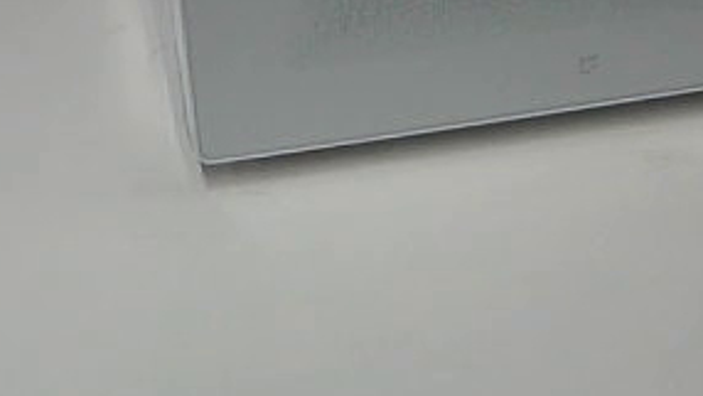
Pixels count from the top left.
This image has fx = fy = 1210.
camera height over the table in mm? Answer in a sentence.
The lens's height over the table is 368 mm.
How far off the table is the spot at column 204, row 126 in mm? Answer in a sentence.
The spot at column 204, row 126 is 40 mm above the table.
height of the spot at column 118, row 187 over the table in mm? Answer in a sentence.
Measured up from the table, the spot at column 118, row 187 is at 0 mm.
